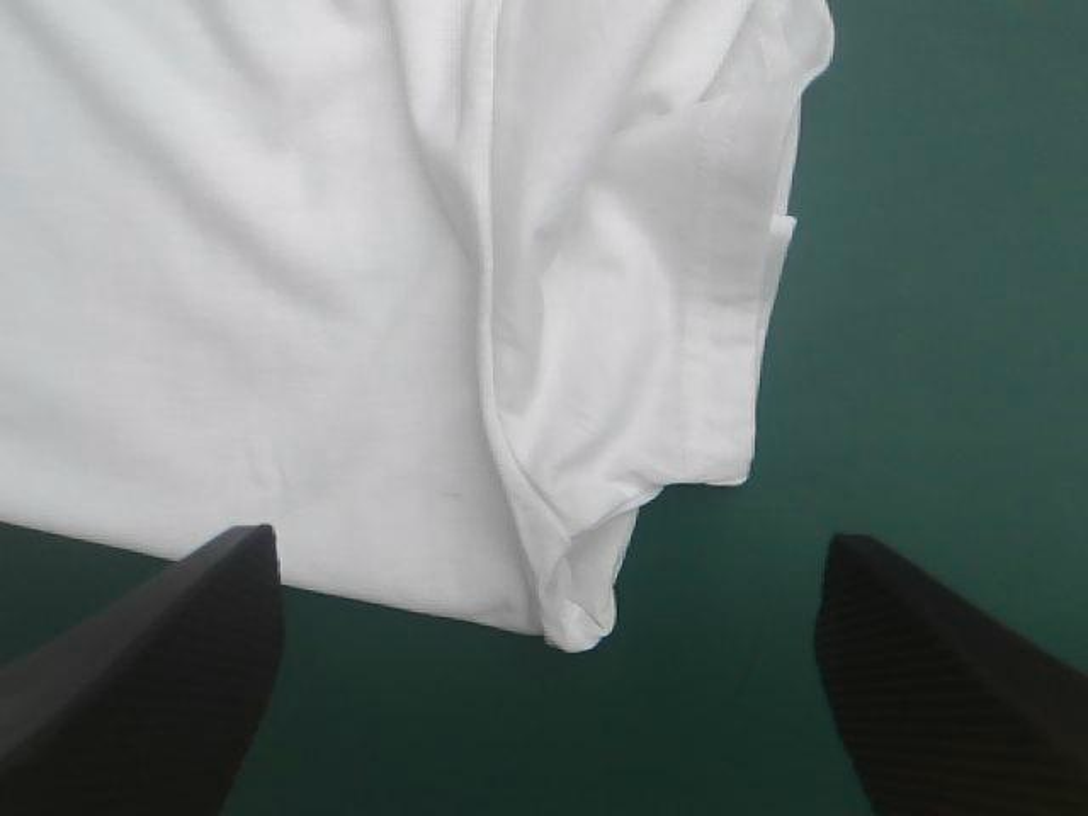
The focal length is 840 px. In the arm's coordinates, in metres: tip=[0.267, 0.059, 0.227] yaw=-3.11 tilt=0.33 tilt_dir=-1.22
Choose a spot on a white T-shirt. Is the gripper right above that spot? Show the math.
White T-shirt: pixel (402, 281)
Going straight down, the gripper lands at: (592, 452)
Gap right in the image ≈ -0.060 m
Gap up in the image ≈ 0.052 m
Image right, in the arm's axes = (cos(yaw), sin(yaw)) = (cos(-3.11), sin(-3.11)) = (-1.000, -0.032)
Image up, in the arm's axes = (-sin(yaw), cos(yaw)) = (0.032, -1.000)
Move = gap right * image right + gap up * image up = -0.060 * (-1.000, -0.032) + 0.052 * (0.032, -1.000) = (0.062, -0.050) m
Target = tip + move = (0.267, 0.059) + (0.062, -0.050) = (0.329, 0.009) m
Distance to move = sqrt(0.062^2 + (-0.050)^2) = 0.080 m
Lined up (within 0.02 m)? 0.080 >= 0.02, so no
